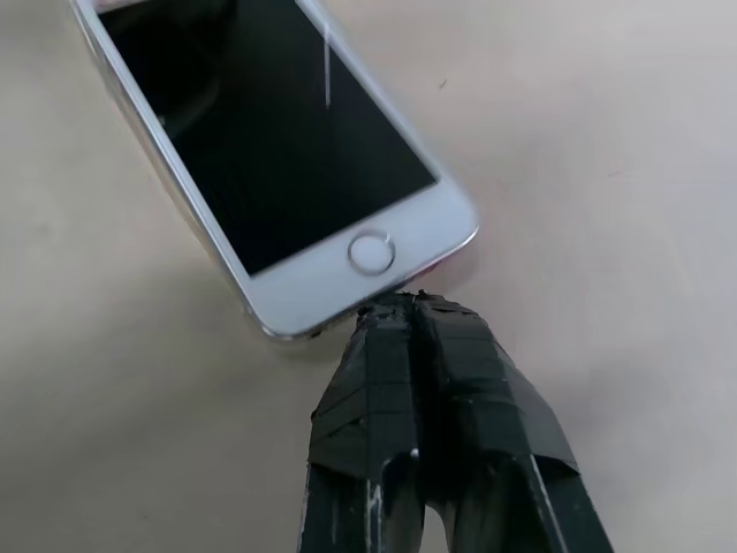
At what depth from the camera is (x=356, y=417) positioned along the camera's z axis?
0.06 m

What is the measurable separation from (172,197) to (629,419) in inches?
4.79

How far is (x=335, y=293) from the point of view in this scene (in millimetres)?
99

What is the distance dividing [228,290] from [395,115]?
2.42 inches

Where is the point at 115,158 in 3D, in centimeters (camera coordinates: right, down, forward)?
(-6.2, -2.9, 11.3)

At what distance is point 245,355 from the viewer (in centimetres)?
10.0

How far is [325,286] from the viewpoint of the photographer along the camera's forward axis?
99mm

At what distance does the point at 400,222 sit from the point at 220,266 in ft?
0.14

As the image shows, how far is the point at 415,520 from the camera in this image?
0.06 m

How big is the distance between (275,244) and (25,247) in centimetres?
5.9

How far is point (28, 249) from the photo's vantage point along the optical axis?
10.4cm

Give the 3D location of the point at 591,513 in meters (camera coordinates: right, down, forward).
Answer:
(0.029, 0.030, 0.056)

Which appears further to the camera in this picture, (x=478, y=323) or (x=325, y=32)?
(x=325, y=32)

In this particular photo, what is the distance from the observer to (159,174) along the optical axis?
112 millimetres

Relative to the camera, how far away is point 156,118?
10.8 cm

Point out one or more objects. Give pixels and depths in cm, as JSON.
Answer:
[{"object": "smartphone", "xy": [344, 249], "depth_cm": 10.2}]
